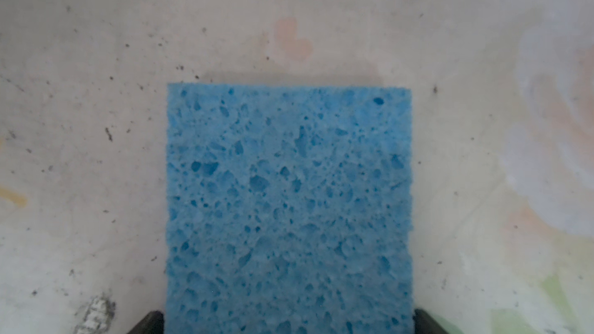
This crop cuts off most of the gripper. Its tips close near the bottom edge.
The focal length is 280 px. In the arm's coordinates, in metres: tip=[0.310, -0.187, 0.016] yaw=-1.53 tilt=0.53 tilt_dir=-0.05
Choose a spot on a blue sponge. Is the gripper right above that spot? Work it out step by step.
Blue sponge: at (288, 304)
Spot straight below the gripper: (286, 331)
Gap right in the picture: about 0.001 m
Gap up in the picture: about 0.013 m
Picture right, in the arm's axes = (cos(yaw), sin(yaw)) = (cos(-1.53), sin(-1.53)) = (0.041, -0.999)
Picture up, in the arm's axes = (-sin(yaw), cos(yaw)) = (0.999, 0.041)
Move = gap right * picture right + gap up * picture up = 0.001 * (0.041, -0.999) + 0.013 * (0.999, 0.041) = (0.013, 0.000) m
Target = tip + move = (0.310, -0.187) + (0.013, 0.000) = (0.323, -0.187) m
Length of the move = sqrt(0.013^2 + 0.000^2) = 0.013 m
Lined up (within 0.02 m)? 0.013 < 0.02, so yes
